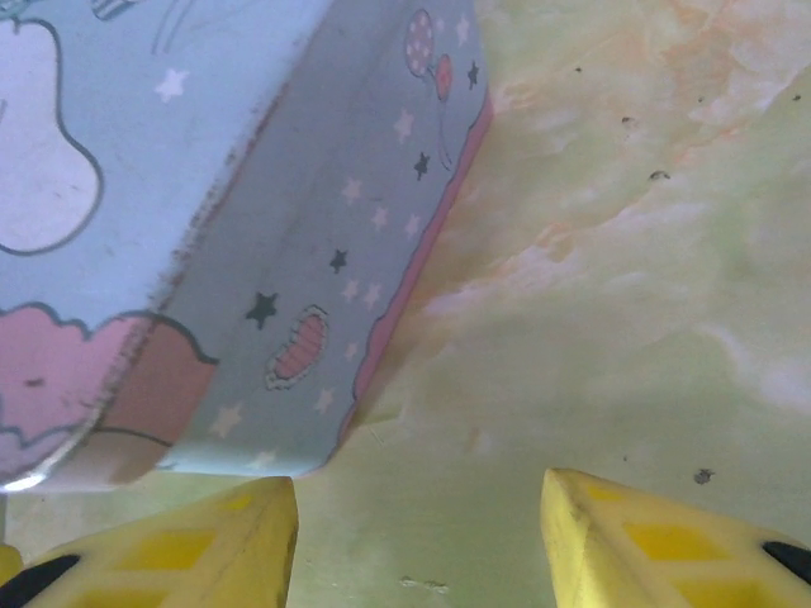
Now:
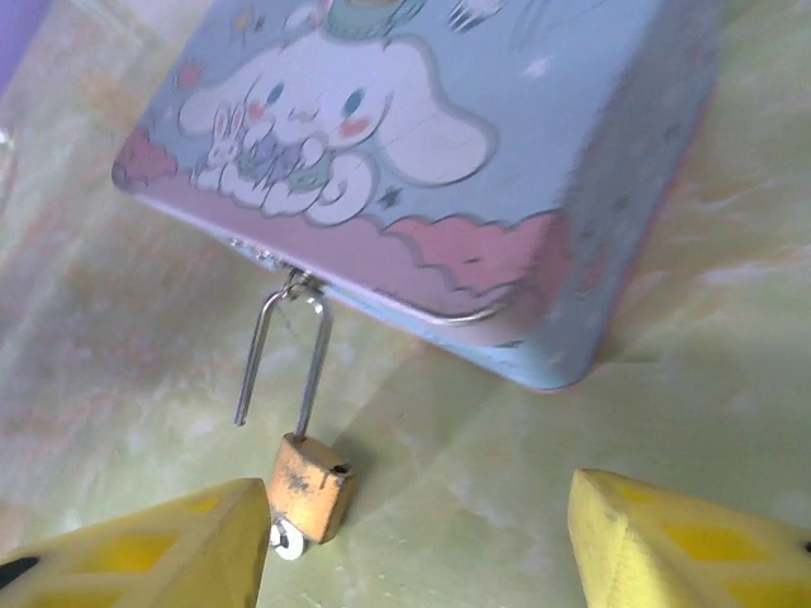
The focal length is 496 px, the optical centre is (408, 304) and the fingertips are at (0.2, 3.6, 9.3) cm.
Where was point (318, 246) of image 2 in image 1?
out of view
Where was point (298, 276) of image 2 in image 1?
out of view
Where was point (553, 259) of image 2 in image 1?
[158, 377]
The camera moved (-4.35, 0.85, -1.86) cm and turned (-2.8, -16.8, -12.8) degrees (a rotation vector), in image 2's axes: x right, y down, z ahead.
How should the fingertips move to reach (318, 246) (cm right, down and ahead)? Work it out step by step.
Same point in image 1: out of view, so can't triangulate
Estimated depth: about 11.8 cm
Right of the camera = (x - centre x) * depth / focal length = (318 - 408) * 11.8 / 496 = -2.1 cm
Down from the camera = (y - centre y) * depth / focal length = (246 - 304) * 11.8 / 496 = -1.4 cm
Offset = (right, down, depth) - fingertips = (-2.1, -1.4, 11.8) - (0.2, 3.6, 9.3) = (-2.3, -5.0, 2.5) cm
Between the fingers? no
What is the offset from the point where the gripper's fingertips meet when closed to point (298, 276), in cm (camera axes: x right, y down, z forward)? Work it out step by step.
Same point in image 1: out of view, so can't triangulate
Estimated depth: about 16.3 cm
Right of the camera = (x - centre x) * depth / focal length = (298 - 408) * 16.3 / 496 = -3.6 cm
Down from the camera = (y - centre y) * depth / focal length = (276 - 304) * 16.3 / 496 = -0.9 cm
Offset = (right, down, depth) - fingertips = (-3.6, -0.9, 16.3) - (0.2, 3.6, 9.3) = (-3.8, -4.5, 7.0) cm
Between the fingers? no
